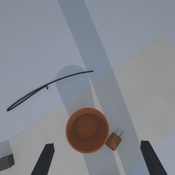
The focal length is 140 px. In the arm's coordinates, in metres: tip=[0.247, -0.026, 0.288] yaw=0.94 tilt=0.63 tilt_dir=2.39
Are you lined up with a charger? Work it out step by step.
Charger: at (114, 140)
Where the gripper would land if lowered straight down: (88, 123)
Error right in the picture ≈ 0.059 m
Error up in the picture ≈ -0.037 m
Picture right, in the arm's axes = (cos(yaw), sin(yaw)) = (cos(0.94), sin(0.94)) = (0.590, 0.808)
Picture up, in the arm's axes = (-sin(yaw), cos(yaw)) = (-0.808, 0.590)
Move = error right × picture right + error up × picture up = 0.059 × (0.590, 0.808) + (-0.037) × (-0.808, 0.590) = (0.065, 0.026) m
New position = tip + move = (0.247, -0.026) + (0.065, 0.026) = (0.312, 0.000) m
Length of the move = √(0.065² + 0.026²) = 0.070 m
Lined up (within 0.02 m)? 0.070 ≥ 0.02, so no
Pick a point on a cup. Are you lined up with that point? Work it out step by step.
Cup: at (87, 130)
Where the gripper would land if lowered straight down: (88, 123)
Error right in the picture ≈ -0.002 m
Error up in the picture ≈ -0.015 m
Picture right, in the arm's axes = (cos(yaw), sin(yaw)) = (cos(0.94), sin(0.94)) = (0.590, 0.808)
Picture up, in the arm's axes = (-sin(yaw), cos(yaw)) = (-0.808, 0.590)
Move = error right × picture right + error up × picture up = -0.002 × (0.590, 0.808) + (-0.015) × (-0.808, 0.590) = (0.011, -0.010) m
New position = tip + move = (0.247, -0.026) + (0.011, -0.010) = (0.258, -0.036) m
Length of the move = √(0.011² + (-0.010)²) = 0.015 m
Lined up (within 0.02 m)? 0.015 < 0.02, so yes
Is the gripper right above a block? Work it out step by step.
Block: at (6, 162)
Where the gripper would land if lowered straight down: (88, 123)
Error right in the picture ≈ -0.172 m
Error up in the picture ≈ -0.070 m
Picture right, in the arm's axes = (cos(yaw), sin(yaw)) = (cos(0.94), sin(0.94)) = (0.590, 0.808)
Picture up, in the arm's axes = (-sin(yaw), cos(yaw)) = (-0.808, 0.590)
Move = error right × picture right + error up × picture up = -0.172 × (0.590, 0.808) + (-0.070) × (-0.808, 0.590) = (-0.045, -0.180) m
New position = tip + move = (0.247, -0.026) + (-0.045, -0.180) = (0.202, -0.206) m
Length of the move = √((-0.045)² + (-0.180)²) = 0.186 m
Lined up (within 0.02 m)? 0.186 ≥ 0.02, so no
